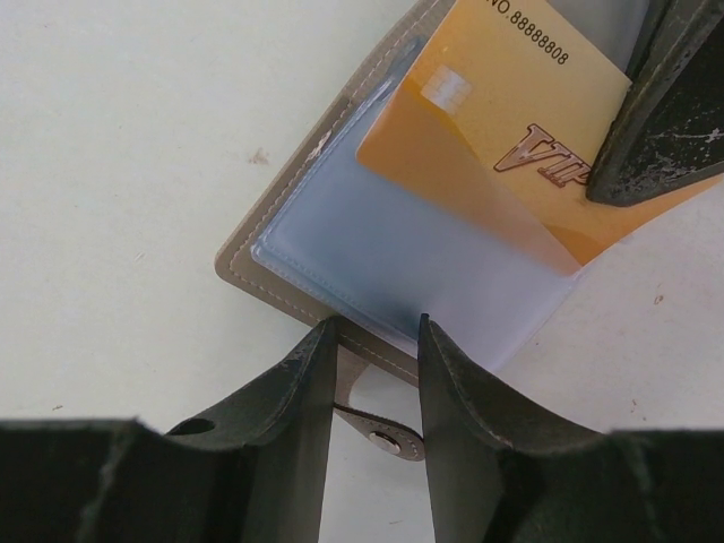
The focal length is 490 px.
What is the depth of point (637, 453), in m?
0.032
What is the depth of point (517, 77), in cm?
11.0
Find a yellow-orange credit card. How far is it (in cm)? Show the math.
Pixel: (488, 135)
Edge pixels: (491, 232), (606, 57)
Span in the image = sqrt((606 - 491)^2 + (232 - 57)^2) = 209 px
Real span: about 5.1 cm
Distance from the camera = focal length * real span / span in the image = 490 * 5.1 / 209 = 12.0 cm
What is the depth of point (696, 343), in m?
0.213
